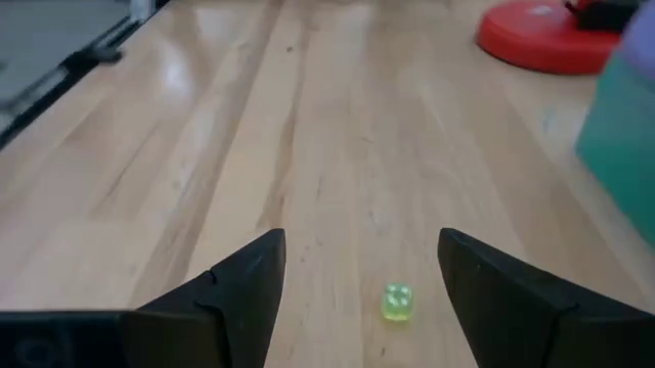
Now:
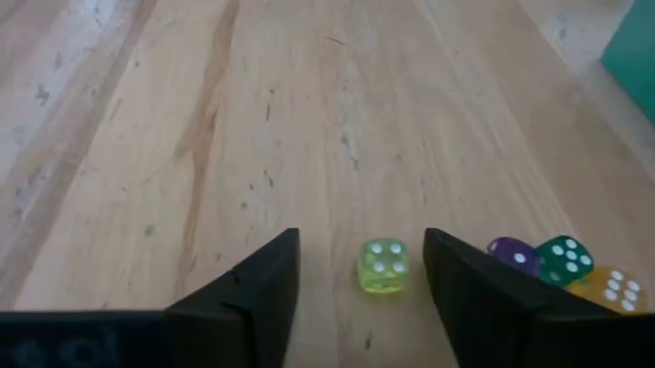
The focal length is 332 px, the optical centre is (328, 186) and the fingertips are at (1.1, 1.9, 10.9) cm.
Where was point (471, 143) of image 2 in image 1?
[463, 216]
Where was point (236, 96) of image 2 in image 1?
[297, 183]
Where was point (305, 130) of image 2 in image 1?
[343, 207]
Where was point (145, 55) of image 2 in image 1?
[236, 157]
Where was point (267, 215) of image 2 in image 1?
[317, 267]
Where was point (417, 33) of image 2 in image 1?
[428, 131]
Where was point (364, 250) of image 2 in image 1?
[383, 290]
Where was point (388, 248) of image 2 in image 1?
[400, 289]
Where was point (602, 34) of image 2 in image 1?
[575, 124]
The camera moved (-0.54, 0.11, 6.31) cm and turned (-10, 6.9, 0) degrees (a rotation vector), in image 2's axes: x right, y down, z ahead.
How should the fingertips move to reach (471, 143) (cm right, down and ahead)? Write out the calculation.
Same point in image 1: (463, 216)
Lens distortion: small
With the camera's turn undone = (463, 216) rotated by (10, -6.9, 0) degrees = (418, 158)
Shift in x = 418 - 471 = -53 px
Pixels from centre = 418 - 328 = 90 px
Depth = (focal length * move right - pixels from centre * move ahead) / shift = (332 * (-0.54) - 90 * 6.31) / (-53) = (-179.28 - 567.9) / (-53) = -747.18 / (-53) = 14.1 cm
Right of the camera = (x - centre x) * depth / focal length = (471 - 328) * 14.1 / 332 = 6.1 cm
Down from the camera = (y - centre y) * depth / focal length = (143 - 186) * 14.1 / 332 = -1.8 cm
Offset = (right, down, depth) - fingertips = (6.1, -1.8, 14.1) - (1.1, 1.9, 10.9) = (5.0, -3.7, 3.2) cm
Between the fingers? no
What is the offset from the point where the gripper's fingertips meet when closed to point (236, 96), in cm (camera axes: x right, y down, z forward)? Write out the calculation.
Same point in image 1: (297, 183)
Lens distortion: small
With the camera's turn undone = (297, 183) rotated by (10, -6.9, 0) degrees = (255, 124)
Shift in y = 124 - 96 = 28 px
Pixels from centre = 124 - 186 = -62 px
Depth = (focal length * move down - pixels from centre * move ahead) / shift = (332 * 0.11 - (-62) * 6.31) / 28 = (36.52 - (-391.22)) / 28 = 427.74 / 28 = 15.3 cm
Right of the camera = (x - centre x) * depth / focal length = (236 - 328) * 15.3 / 332 = -4.2 cm
Down from the camera = (y - centre y) * depth / focal length = (96 - 186) * 15.3 / 332 = -4.1 cm
Offset = (right, down, depth) - fingertips = (-4.2, -4.1, 15.3) - (1.1, 1.9, 10.9) = (-5.3, -6.0, 4.4) cm
Between the fingers? no
